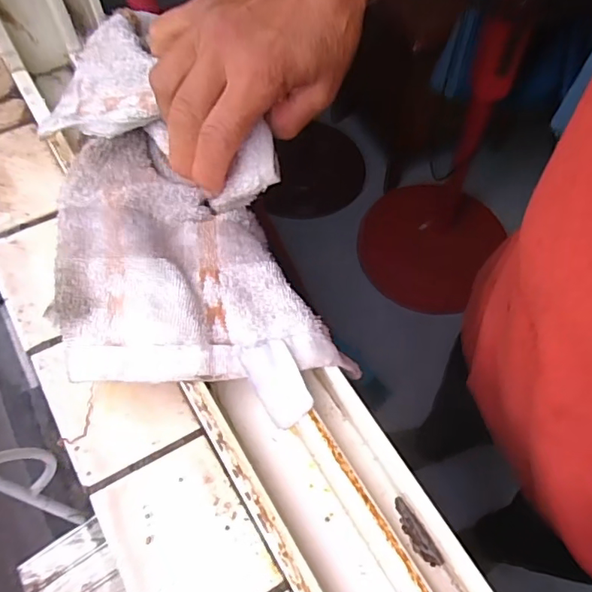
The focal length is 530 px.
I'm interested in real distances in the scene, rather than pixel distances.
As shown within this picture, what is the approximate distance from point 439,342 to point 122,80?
3.866 ft

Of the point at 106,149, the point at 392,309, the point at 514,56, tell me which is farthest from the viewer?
the point at 392,309

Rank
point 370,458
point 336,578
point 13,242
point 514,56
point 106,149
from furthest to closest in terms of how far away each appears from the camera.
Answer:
point 514,56
point 13,242
point 106,149
point 370,458
point 336,578

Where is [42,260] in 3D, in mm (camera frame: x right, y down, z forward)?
(-181, -24, 407)

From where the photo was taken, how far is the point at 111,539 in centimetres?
29.8

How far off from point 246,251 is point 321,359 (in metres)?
0.087

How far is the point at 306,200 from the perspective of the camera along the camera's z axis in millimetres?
1530

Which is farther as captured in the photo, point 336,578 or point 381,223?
point 381,223

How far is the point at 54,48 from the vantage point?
0.457m

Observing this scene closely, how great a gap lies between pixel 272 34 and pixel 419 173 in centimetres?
133.0

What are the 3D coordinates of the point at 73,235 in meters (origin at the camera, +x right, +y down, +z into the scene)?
(-0.133, -0.035, 0.340)

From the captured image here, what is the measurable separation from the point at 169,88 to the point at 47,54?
0.669 ft

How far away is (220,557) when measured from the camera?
0.290 m

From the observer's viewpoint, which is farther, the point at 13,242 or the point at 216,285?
the point at 13,242

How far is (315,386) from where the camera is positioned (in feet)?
1.037

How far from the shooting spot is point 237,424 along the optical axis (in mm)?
309

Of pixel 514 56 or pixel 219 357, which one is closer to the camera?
pixel 219 357

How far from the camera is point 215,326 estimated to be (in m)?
0.317

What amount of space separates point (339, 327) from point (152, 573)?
3.753ft

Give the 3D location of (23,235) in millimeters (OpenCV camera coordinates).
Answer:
(-198, -43, 417)

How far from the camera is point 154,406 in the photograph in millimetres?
343

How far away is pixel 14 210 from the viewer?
0.429 meters

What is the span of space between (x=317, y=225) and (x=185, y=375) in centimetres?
128.2
